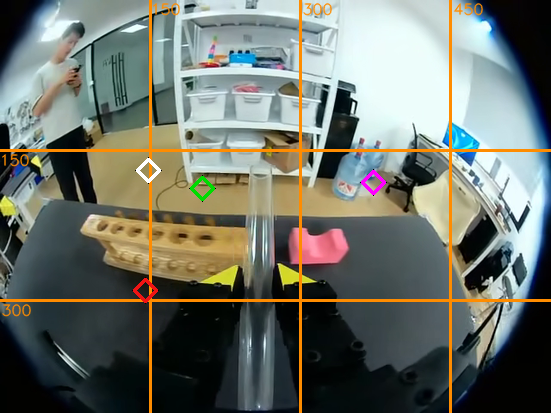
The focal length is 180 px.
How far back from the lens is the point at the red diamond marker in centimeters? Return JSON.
{"result_cm": 19.6}
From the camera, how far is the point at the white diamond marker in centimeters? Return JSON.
{"result_cm": 175.1}
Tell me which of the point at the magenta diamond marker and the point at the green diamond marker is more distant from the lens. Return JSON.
{"result": "point at the magenta diamond marker"}
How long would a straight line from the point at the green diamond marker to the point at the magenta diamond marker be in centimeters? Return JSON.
{"result_cm": 188.5}
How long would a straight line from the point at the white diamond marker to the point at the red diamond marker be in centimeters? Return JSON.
{"result_cm": 198.1}
